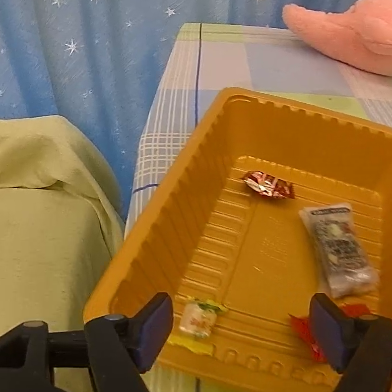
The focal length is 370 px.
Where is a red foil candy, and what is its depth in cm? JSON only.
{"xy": [269, 185], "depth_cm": 33.9}
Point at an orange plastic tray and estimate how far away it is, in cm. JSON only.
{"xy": [172, 199], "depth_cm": 26.3}
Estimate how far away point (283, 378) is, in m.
0.24
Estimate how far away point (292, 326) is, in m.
0.27
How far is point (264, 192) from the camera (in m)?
0.34
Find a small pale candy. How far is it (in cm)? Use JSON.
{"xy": [197, 319], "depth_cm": 25.2}
